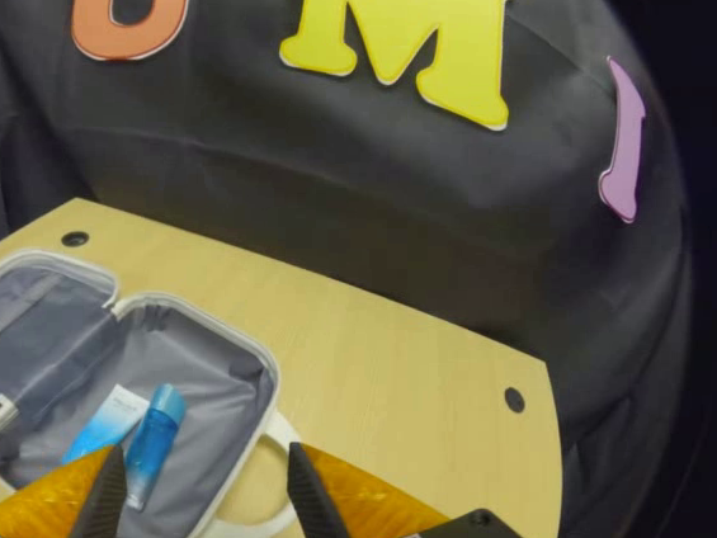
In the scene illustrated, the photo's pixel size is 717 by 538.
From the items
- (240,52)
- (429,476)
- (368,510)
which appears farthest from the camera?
(240,52)

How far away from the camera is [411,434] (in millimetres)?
485

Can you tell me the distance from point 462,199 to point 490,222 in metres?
0.067

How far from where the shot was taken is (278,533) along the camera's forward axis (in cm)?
32.1

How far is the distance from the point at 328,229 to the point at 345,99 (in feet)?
0.856

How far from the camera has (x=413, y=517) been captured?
0.335 ft

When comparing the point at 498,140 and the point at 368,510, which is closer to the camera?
the point at 368,510

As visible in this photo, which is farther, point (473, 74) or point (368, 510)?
point (473, 74)

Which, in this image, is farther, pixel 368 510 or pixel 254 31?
pixel 254 31

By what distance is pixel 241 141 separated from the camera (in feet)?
2.236

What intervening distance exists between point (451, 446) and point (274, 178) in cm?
55.0

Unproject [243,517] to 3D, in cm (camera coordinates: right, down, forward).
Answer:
(-9.1, 27.0, 32.7)

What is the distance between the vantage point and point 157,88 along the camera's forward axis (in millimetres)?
632

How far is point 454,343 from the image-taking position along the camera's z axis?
0.671 metres

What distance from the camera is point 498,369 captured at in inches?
25.29

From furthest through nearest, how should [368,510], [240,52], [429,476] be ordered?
[240,52]
[429,476]
[368,510]

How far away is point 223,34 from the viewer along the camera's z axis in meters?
0.586

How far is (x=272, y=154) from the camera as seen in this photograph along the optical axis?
686 mm

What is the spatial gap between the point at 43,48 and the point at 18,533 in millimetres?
861

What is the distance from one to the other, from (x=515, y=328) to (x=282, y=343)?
493mm

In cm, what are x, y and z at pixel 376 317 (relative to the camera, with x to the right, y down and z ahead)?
(3.0, 8.5, 66.8)

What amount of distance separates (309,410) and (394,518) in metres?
0.397

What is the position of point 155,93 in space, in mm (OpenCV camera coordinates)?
(-329, -377, 636)
